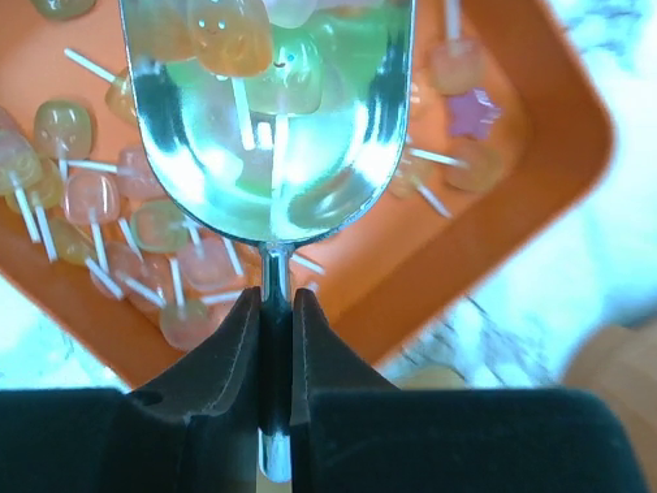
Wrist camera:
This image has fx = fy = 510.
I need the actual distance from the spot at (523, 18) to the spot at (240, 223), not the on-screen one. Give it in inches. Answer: Somewhere around 4.9 inches.
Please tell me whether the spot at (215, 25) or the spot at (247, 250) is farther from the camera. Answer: The spot at (247, 250).
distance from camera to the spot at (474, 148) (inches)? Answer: The camera is 8.6 inches from the spot at (474, 148).
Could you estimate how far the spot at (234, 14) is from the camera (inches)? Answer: The camera is 3.9 inches from the spot at (234, 14).
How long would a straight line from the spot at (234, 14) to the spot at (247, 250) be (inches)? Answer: Roughly 4.9 inches.
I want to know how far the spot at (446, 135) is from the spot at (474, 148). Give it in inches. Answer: roughly 0.5 inches
